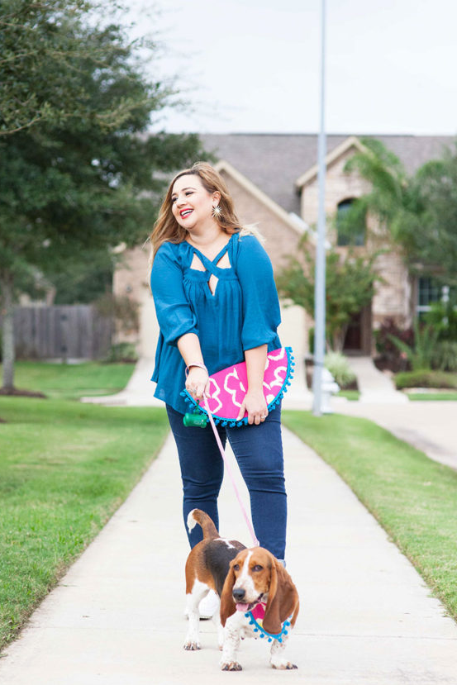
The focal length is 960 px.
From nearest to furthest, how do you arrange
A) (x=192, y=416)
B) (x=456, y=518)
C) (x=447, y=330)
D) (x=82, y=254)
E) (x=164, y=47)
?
(x=192, y=416) < (x=456, y=518) < (x=164, y=47) < (x=82, y=254) < (x=447, y=330)

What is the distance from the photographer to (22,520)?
6666 millimetres

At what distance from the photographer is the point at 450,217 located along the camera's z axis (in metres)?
30.1

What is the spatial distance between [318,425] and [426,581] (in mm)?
10251

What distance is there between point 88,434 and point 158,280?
946 cm

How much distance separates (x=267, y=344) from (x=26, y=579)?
6.43 feet

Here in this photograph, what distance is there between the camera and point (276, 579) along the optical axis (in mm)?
3644

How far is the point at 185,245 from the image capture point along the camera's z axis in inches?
168

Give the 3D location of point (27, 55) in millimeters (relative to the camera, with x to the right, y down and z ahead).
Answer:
(-1571, -2244, 7495)

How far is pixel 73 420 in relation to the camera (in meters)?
15.8

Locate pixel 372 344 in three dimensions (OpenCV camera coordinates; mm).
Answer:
(4965, 86, 33058)

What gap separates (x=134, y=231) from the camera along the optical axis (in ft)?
48.1

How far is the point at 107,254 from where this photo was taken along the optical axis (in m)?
23.2

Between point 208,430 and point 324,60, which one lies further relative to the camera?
point 324,60

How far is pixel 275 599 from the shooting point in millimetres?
3640

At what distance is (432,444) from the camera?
14.4 metres

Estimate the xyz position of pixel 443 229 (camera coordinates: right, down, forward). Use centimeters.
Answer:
(677, -357, 3019)

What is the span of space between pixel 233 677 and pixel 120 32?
8528 mm

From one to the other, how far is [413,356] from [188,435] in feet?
87.1

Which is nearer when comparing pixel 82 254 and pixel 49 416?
pixel 49 416

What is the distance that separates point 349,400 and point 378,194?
9428 mm

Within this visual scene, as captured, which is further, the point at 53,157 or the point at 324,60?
the point at 324,60

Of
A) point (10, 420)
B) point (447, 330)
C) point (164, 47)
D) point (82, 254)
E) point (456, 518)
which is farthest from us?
point (447, 330)
